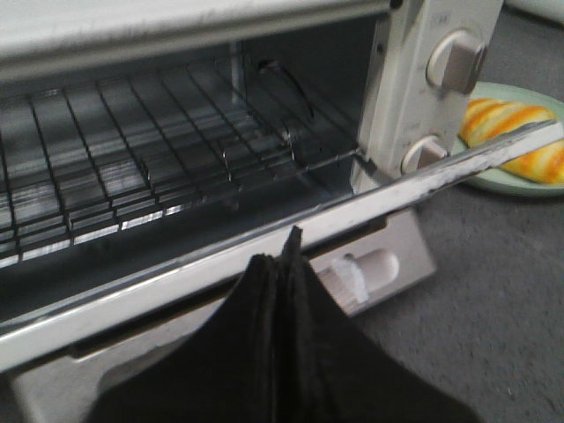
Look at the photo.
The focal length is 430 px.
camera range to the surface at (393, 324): 285 millimeters.
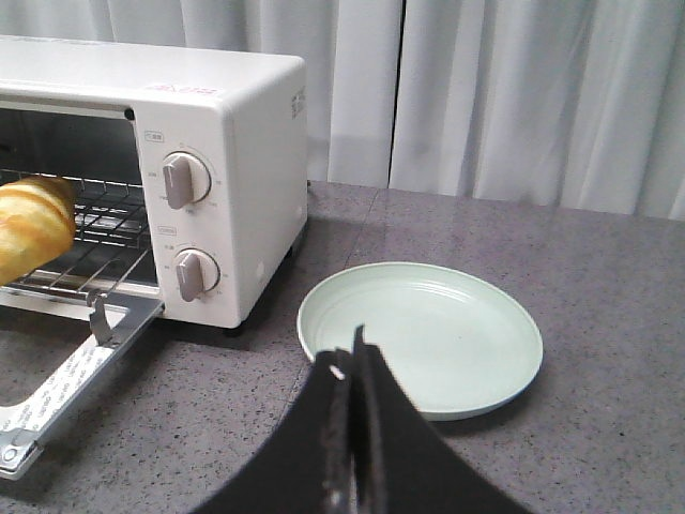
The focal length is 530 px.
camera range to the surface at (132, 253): 526 millimeters.
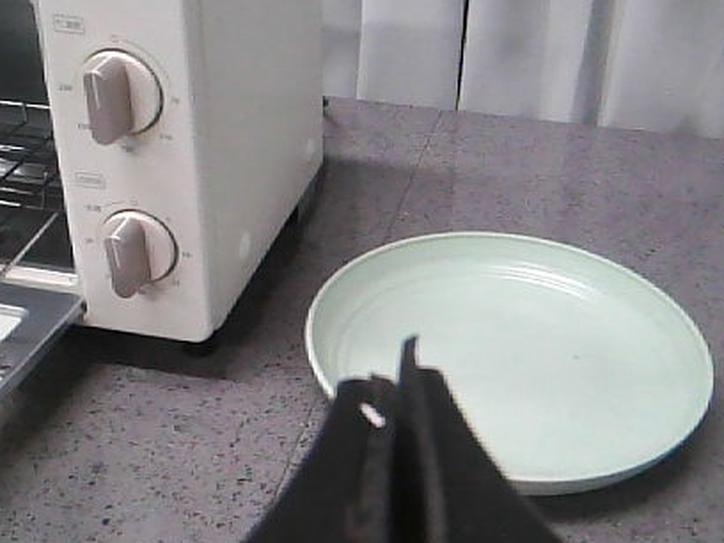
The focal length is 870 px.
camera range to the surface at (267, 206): 471 millimeters.
